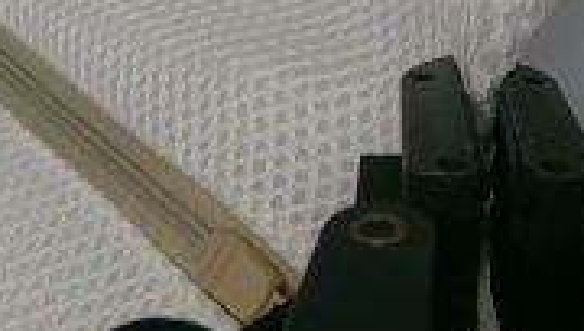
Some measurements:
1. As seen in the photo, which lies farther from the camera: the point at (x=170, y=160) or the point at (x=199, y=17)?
The point at (x=199, y=17)
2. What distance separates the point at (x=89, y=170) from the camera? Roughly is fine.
~158 millimeters
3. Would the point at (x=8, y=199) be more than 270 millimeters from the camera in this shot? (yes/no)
No
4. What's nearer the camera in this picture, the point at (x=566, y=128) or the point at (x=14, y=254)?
The point at (x=566, y=128)
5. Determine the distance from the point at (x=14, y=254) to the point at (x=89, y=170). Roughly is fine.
~23 millimeters
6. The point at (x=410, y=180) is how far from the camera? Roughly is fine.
~79 millimeters
